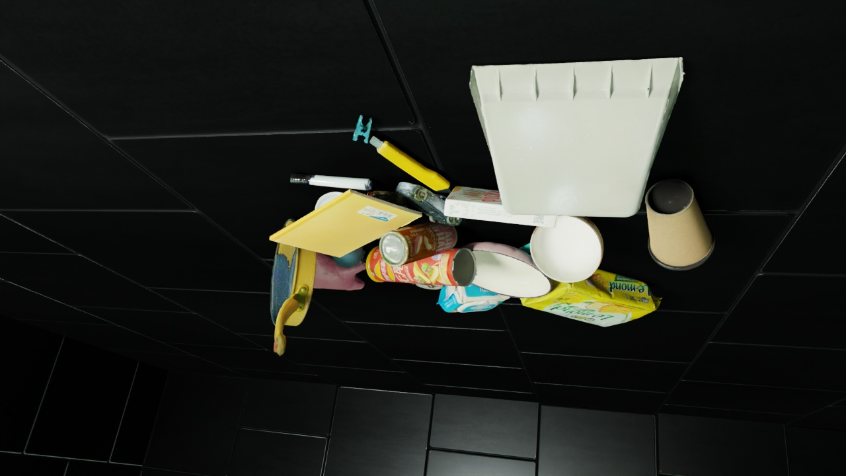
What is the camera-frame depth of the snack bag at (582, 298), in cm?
120.7
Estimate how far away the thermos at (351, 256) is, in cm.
107.9
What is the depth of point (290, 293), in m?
0.995
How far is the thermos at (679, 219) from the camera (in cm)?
86.6
